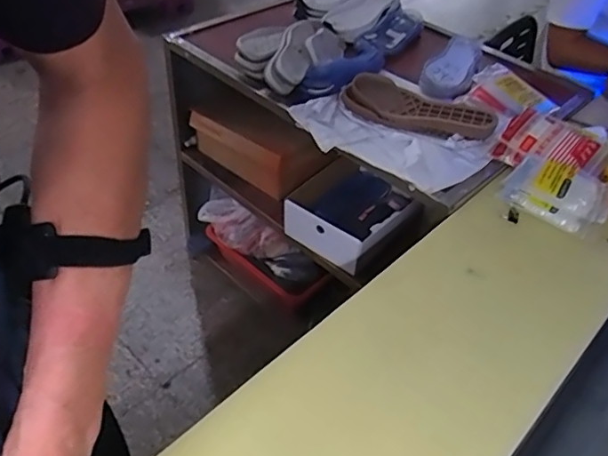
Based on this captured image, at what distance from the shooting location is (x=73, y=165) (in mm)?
346

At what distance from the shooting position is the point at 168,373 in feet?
4.755

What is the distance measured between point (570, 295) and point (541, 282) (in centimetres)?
4.2

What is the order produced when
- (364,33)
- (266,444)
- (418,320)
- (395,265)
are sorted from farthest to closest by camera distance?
1. (364,33)
2. (395,265)
3. (418,320)
4. (266,444)

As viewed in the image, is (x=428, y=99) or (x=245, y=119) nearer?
(x=428, y=99)

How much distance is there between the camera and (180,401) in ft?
4.590

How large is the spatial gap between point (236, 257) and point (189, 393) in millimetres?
377

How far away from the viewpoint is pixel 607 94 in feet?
3.755

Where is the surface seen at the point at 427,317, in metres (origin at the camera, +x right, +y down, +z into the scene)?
(0.168, 0.123, 0.739)

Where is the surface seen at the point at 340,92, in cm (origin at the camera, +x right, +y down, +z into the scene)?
(7.0, -26.5, 105.8)

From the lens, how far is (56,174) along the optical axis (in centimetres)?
34.7

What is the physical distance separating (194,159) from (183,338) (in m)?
0.505

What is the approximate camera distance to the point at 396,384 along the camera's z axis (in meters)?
0.670

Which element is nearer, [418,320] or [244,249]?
[418,320]

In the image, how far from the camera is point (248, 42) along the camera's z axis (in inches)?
43.80

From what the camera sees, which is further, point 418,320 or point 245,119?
point 245,119

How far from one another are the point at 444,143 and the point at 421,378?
1.527 ft

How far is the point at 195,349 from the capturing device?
1510 millimetres

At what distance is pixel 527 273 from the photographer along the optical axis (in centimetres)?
78.5

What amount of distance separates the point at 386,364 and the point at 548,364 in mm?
193

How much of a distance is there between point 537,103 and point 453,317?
23.52 inches

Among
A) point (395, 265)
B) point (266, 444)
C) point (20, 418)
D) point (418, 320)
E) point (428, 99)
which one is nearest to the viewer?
point (20, 418)

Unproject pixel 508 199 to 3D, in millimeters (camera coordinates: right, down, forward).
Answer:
(331, -46, 875)
